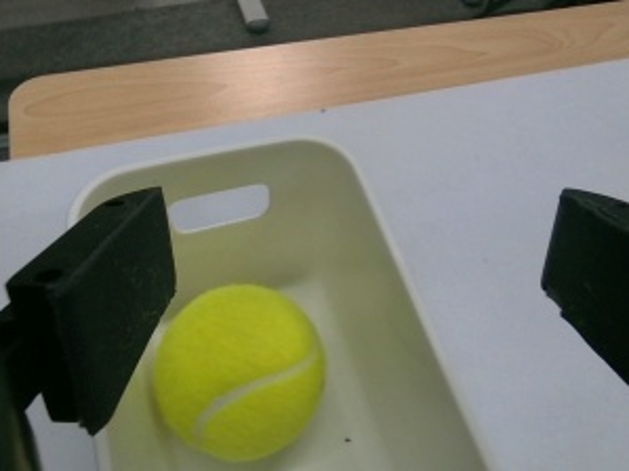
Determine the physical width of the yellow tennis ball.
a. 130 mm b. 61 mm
b. 61 mm
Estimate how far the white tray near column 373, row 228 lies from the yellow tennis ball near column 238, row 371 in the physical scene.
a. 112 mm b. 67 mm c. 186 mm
b. 67 mm
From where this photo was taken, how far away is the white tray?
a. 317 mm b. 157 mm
b. 157 mm
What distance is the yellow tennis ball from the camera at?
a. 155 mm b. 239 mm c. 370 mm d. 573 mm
a. 155 mm
